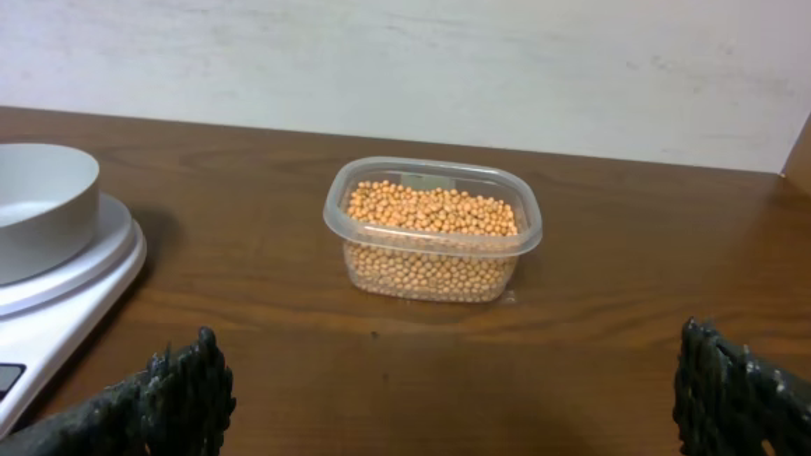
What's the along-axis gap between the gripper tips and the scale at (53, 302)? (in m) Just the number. 0.157
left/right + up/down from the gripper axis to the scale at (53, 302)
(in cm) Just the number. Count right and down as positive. -24.2, 9.4
